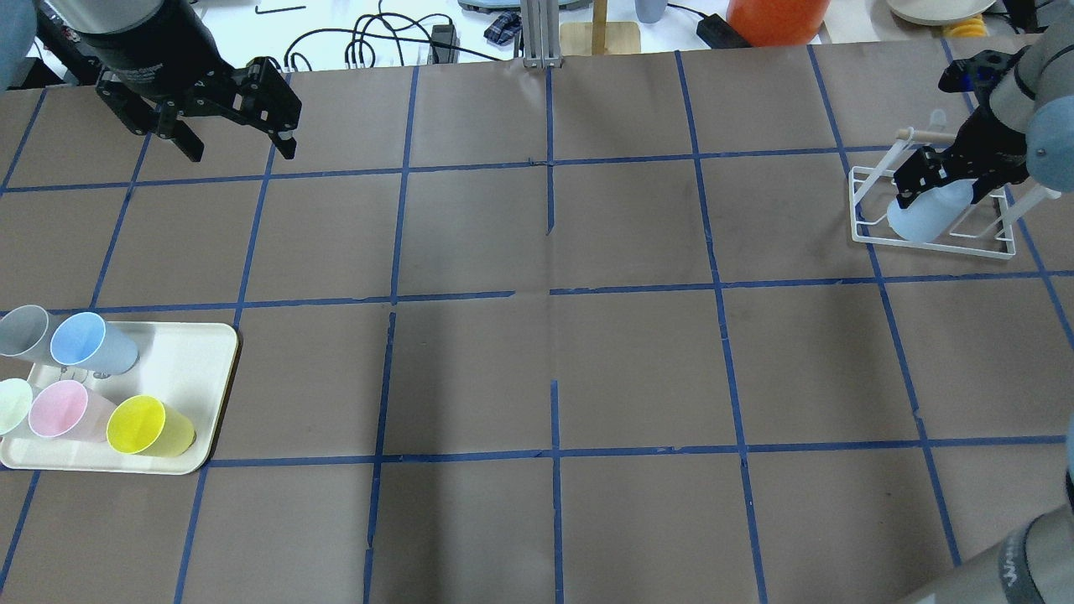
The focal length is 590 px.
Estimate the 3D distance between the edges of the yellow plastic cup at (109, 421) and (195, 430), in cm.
10.1
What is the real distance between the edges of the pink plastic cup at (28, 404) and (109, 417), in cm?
9.8
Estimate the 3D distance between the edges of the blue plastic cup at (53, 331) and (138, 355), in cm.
10.6
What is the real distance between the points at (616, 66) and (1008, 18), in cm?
79.9
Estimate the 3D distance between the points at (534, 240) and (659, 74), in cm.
40.0
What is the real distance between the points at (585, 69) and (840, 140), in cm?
45.2
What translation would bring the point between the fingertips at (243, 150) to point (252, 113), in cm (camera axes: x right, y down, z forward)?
4.0, -1.5, -6.3
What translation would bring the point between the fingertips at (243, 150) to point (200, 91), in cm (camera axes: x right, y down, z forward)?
1.1, -2.4, -9.1
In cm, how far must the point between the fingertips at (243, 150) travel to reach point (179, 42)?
15.0
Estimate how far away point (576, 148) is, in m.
0.990
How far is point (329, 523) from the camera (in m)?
0.765
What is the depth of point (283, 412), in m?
0.831
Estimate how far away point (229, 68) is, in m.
0.471
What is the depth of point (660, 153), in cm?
97.8
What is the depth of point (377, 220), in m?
0.952
